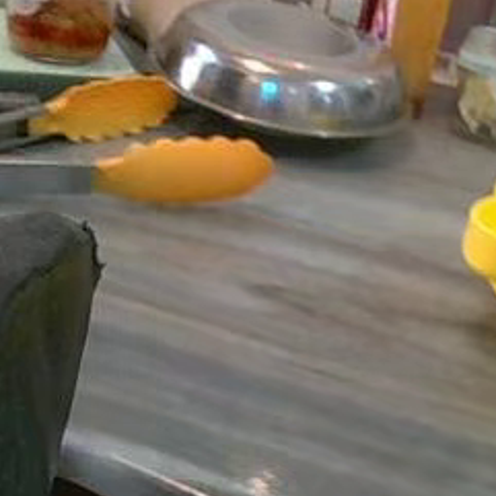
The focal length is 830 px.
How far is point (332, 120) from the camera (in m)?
0.498
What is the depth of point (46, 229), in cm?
9.2
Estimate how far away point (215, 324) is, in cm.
32.6
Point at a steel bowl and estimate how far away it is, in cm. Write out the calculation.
Position in the image: (268, 64)
Edge pixels: (152, 52), (399, 82)
Apparent span = sqrt((399 - 152)**2 + (82 - 52)**2) = 249 px
Actual span ~ 16.0 cm
Distance = focal length * actual span / apparent span = 830 * 16.0 / 249 = 53.3 cm
